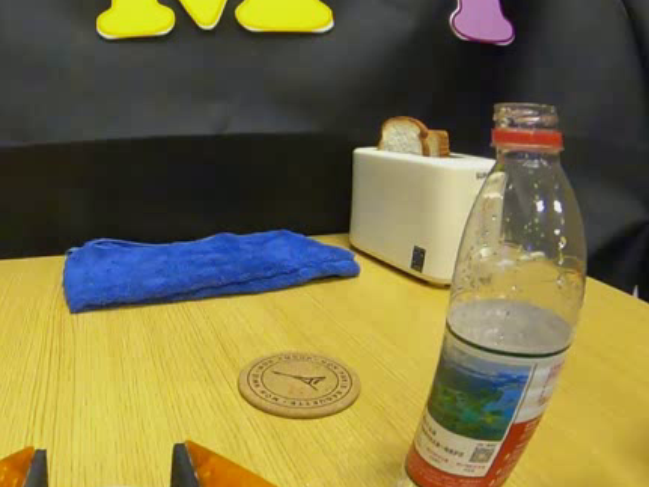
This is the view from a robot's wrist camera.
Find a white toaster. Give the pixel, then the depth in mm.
x=417, y=211, 580mm

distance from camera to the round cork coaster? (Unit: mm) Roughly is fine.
339

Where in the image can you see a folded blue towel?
x=205, y=266

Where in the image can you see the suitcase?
suitcase not visible

